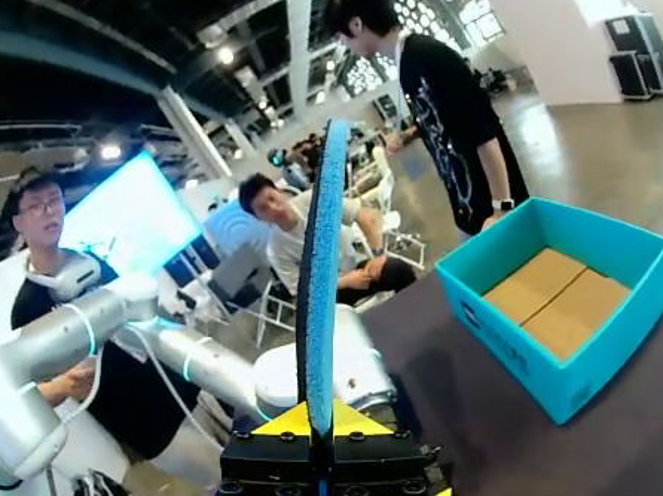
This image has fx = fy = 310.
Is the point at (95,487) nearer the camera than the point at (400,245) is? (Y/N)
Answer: Y
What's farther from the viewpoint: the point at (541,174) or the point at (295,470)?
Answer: The point at (541,174)
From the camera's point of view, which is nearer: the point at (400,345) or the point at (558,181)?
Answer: The point at (400,345)
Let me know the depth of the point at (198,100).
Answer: 19.8 feet
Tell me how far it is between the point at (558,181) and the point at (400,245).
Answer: 5.8 feet
